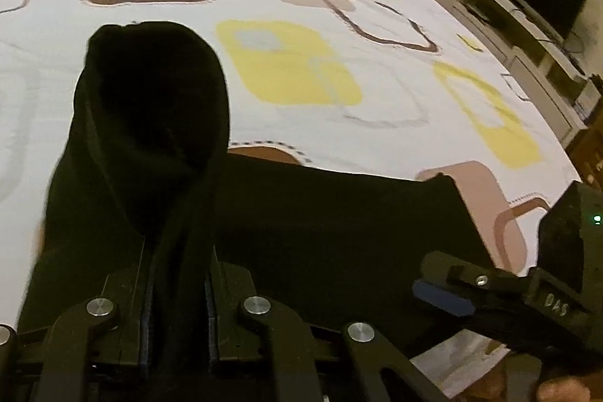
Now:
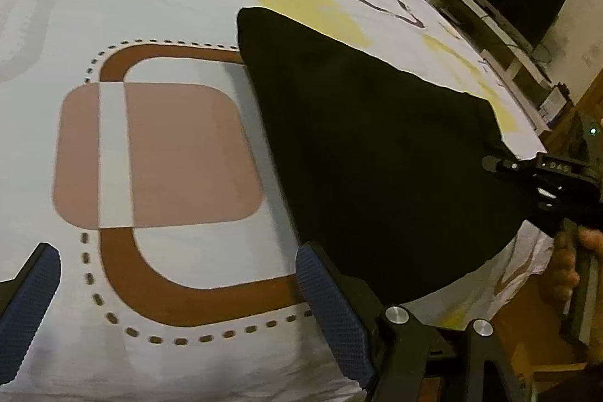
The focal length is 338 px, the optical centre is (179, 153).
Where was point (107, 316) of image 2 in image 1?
hidden
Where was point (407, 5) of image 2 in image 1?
[421, 25]
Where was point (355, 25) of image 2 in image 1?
[349, 76]
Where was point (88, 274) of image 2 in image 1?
hidden
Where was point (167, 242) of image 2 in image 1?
hidden
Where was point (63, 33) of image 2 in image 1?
[41, 148]
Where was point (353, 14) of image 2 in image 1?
[350, 59]
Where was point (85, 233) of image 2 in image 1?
hidden
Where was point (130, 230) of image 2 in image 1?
hidden
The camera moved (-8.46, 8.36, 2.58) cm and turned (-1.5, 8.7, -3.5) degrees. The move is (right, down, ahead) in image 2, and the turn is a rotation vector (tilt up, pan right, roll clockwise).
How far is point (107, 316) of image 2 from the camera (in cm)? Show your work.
Match in image 1: hidden, so can't triangulate
Depth ≈ 14.5 cm
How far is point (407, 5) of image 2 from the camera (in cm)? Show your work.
Match in image 1: (421, 25)
Lens distortion: too large to triangulate
Depth ≈ 63.0 cm
